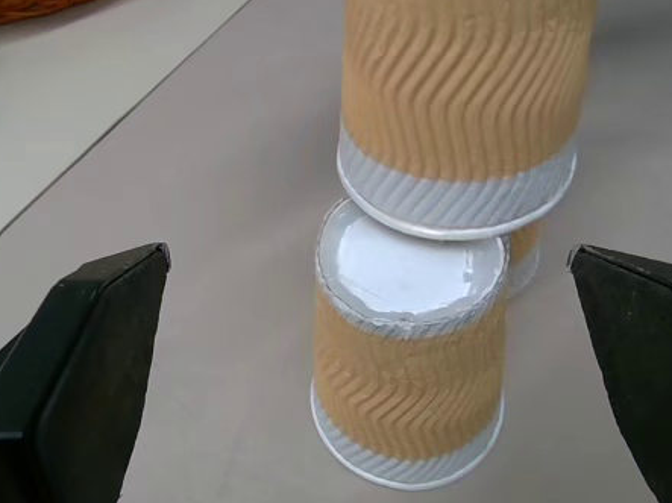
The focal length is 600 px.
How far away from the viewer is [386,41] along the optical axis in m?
0.129

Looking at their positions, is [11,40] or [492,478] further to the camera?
[11,40]

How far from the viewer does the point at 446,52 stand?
4.93 inches

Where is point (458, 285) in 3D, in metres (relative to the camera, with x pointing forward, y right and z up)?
(0.151, 0.030, -0.009)

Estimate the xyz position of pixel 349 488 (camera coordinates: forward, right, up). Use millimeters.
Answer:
(200, 4, -79)

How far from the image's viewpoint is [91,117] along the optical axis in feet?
1.156

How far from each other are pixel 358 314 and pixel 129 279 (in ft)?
0.247

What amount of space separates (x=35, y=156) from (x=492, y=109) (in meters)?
0.290

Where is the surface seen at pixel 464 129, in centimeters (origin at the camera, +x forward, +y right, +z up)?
(13.6, 2.9, 2.8)

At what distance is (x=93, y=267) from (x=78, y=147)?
280mm

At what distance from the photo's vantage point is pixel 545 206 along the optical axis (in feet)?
0.509

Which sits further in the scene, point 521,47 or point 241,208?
point 241,208

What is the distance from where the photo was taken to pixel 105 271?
82 millimetres

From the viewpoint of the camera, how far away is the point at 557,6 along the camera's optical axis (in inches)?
4.80

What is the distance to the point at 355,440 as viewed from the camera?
7.51 inches

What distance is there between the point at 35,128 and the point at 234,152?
0.133m

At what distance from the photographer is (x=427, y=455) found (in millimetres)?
186

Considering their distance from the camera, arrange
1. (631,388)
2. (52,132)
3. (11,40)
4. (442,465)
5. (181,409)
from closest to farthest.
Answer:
(631,388) → (442,465) → (181,409) → (52,132) → (11,40)

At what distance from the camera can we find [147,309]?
9.3cm

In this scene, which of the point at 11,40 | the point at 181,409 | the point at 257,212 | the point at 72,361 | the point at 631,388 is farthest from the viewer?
the point at 11,40

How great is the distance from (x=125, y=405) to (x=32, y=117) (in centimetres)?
33.7

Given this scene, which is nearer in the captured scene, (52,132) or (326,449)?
(326,449)

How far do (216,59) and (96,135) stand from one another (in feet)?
0.304
